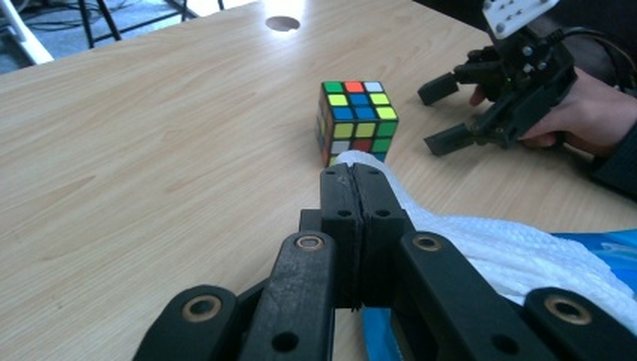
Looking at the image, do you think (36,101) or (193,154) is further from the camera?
(36,101)

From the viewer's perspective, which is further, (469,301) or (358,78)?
(358,78)

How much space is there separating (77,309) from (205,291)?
0.20 meters

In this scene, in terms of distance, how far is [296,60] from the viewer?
413 millimetres

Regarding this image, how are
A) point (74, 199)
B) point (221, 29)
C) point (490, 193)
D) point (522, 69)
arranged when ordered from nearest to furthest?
1. point (74, 199)
2. point (522, 69)
3. point (490, 193)
4. point (221, 29)

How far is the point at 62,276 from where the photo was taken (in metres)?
0.22

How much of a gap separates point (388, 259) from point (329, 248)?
0.72 inches

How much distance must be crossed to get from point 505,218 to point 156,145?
319mm

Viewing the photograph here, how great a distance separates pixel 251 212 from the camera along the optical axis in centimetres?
26.2

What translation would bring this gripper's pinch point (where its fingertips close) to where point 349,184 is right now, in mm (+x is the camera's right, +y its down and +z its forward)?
(0, -6, -13)

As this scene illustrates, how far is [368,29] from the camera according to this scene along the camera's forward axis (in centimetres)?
48.8

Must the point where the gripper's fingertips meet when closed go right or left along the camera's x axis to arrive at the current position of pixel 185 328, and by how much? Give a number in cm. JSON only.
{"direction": "left", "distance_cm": 3.1}

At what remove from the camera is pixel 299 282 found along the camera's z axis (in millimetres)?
61

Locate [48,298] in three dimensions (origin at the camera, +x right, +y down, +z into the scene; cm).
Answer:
(-17.3, 7.5, 20.7)

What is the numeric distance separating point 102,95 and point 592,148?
0.49 metres

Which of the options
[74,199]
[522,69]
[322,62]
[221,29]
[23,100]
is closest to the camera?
[74,199]

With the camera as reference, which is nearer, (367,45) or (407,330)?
(407,330)

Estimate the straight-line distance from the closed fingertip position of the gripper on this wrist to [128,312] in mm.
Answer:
177

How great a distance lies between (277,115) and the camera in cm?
34.2

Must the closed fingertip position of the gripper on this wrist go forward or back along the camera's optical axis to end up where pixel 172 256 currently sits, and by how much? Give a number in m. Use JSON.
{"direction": "forward", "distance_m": 0.119}

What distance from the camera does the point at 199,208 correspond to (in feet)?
0.85

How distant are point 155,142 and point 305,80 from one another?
0.18 metres

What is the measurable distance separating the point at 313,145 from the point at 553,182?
0.24m

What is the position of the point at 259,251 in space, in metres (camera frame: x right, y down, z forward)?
(-0.044, 0.052, 0.242)

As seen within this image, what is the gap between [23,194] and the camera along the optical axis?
25.3 centimetres

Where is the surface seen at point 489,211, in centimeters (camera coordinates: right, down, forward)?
(15.0, 2.7, 28.6)

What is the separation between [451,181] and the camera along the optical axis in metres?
0.30
